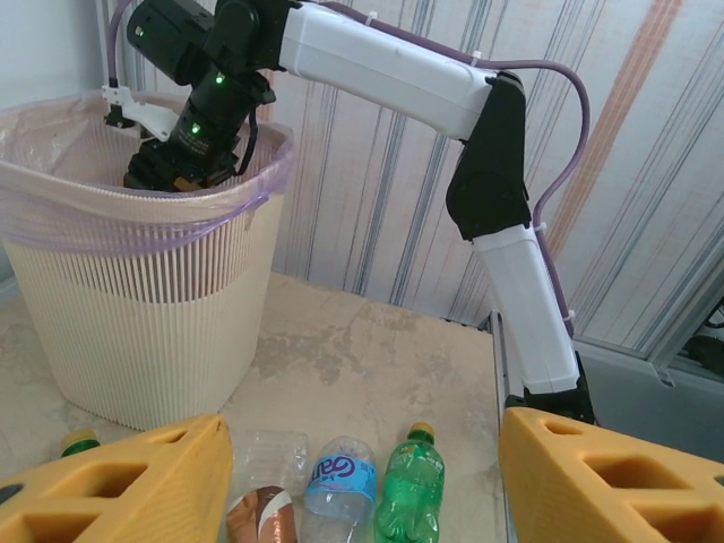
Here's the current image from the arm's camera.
[request] Is 780 millimeters more than the distance from the fingertips to the blue label @ (337, 474)?
[reply] yes
[request] Is 200 millimeters more than the distance from the fingertips to the green bottle @ (405, 517)?
[reply] no
